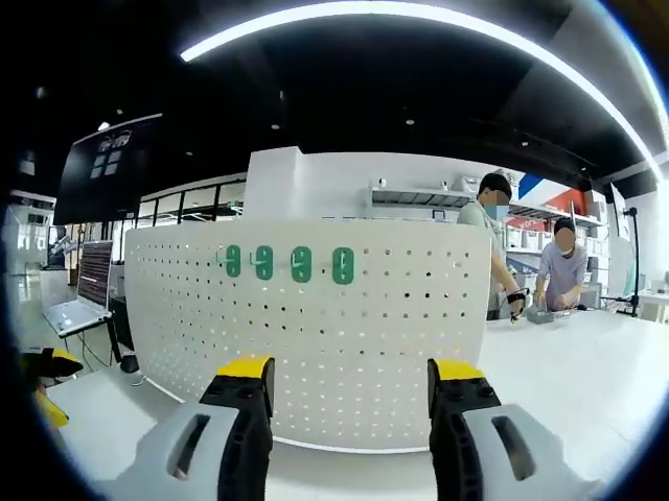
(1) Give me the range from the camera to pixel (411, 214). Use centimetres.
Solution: About 271.8 cm.
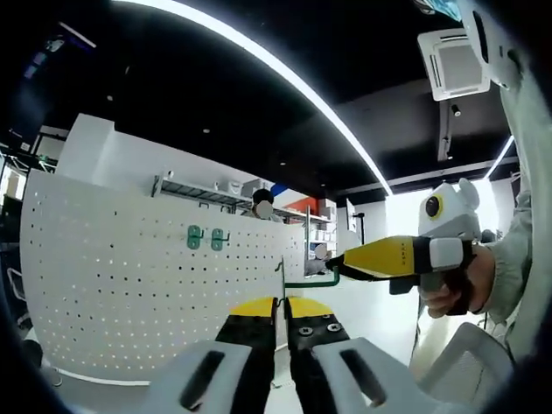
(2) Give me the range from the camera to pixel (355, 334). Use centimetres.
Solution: About 46.7 cm.
